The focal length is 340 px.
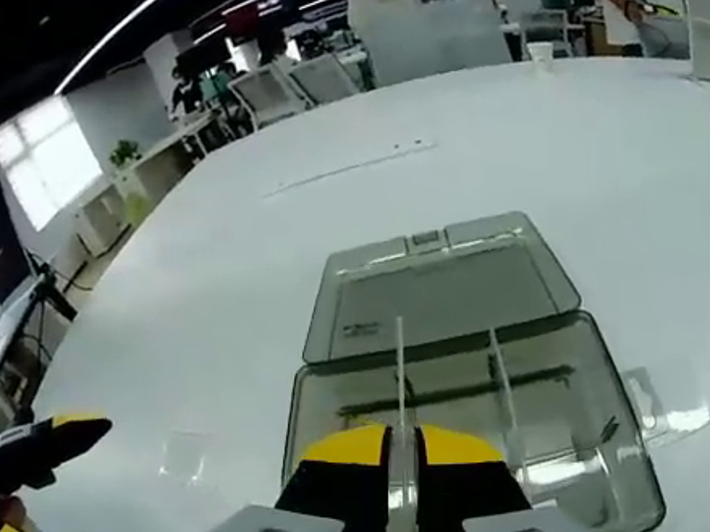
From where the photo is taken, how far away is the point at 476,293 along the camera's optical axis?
0.21 m

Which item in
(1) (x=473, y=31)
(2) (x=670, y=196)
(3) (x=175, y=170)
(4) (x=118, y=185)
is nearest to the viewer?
(2) (x=670, y=196)

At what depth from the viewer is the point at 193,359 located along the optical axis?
30.2 cm

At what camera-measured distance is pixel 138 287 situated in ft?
1.62

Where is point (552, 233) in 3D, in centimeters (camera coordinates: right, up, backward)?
(16.9, 2.9, -25.9)

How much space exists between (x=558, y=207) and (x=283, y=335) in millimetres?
279

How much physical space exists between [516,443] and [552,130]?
1.451 feet

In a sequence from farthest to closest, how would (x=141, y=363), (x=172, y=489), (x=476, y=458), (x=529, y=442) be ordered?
(x=141, y=363) → (x=172, y=489) → (x=529, y=442) → (x=476, y=458)

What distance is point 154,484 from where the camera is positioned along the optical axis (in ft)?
0.66

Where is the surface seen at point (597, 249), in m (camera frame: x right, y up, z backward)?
(0.194, 0.015, -0.225)

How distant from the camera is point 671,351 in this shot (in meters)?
0.14

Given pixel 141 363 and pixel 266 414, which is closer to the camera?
pixel 266 414

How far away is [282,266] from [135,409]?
0.23 metres

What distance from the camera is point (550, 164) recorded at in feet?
1.12

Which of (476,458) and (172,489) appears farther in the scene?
(172,489)

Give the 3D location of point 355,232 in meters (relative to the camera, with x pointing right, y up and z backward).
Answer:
(0.000, 0.036, -0.367)

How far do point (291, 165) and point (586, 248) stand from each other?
1.765 ft

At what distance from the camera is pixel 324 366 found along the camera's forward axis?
188mm

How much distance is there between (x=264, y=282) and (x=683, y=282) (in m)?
0.39

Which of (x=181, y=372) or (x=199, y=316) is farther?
(x=199, y=316)

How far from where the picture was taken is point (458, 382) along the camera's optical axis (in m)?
0.18

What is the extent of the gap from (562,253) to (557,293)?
8.2cm

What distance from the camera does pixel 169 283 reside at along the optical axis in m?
0.45
